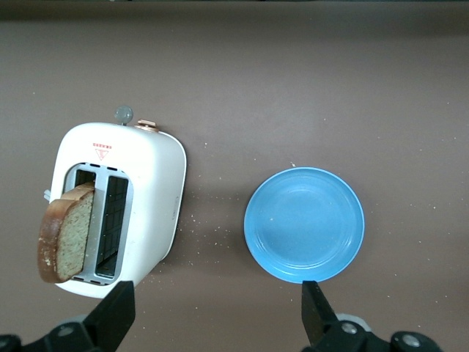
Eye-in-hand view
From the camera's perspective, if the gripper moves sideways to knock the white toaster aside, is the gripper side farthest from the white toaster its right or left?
Right.
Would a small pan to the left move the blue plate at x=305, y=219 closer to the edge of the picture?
Yes.
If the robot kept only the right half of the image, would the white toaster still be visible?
No.
